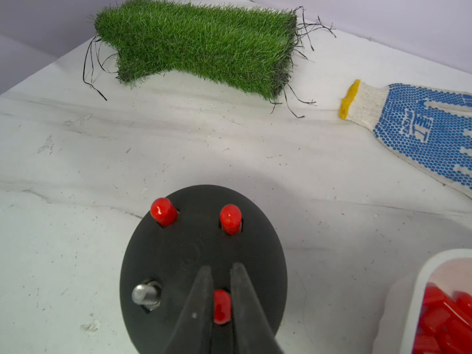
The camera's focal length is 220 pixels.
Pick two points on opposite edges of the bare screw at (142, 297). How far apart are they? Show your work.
True size ≈ 1.3 cm
Edge pixels: (132, 300), (160, 293)
Size in the image = sqrt((160 - 132)^2 + (300 - 293)^2) = 29 px
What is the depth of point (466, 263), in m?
0.16
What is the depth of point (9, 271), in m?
0.24
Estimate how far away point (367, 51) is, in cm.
37.1
